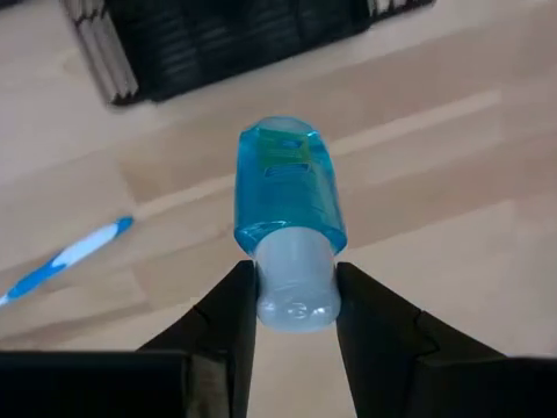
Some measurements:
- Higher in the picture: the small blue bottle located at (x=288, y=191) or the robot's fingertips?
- the small blue bottle located at (x=288, y=191)
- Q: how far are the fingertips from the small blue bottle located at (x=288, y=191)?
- 1.1 inches
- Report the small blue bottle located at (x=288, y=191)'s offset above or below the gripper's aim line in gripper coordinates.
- 0.8 inches up
